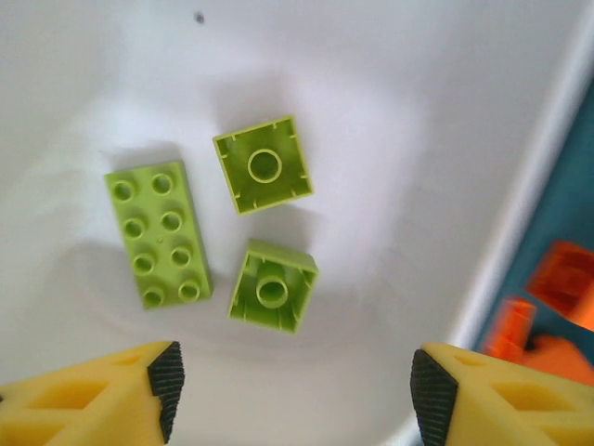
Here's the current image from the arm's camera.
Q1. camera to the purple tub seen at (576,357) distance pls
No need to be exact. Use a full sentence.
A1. I can't see the purple tub here.

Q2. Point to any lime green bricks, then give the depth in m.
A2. (158,232), 0.15m

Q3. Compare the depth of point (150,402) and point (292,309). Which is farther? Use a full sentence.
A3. Of point (150,402) and point (292,309), the more distant from the viewpoint is point (292,309).

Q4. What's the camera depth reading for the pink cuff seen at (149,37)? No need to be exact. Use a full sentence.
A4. This image doesn't seem to have a pink cuff in it.

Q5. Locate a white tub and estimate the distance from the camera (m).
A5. (399,121), 0.16m

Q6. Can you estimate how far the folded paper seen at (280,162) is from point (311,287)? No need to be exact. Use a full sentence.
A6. I can't find the folded paper in this picture.

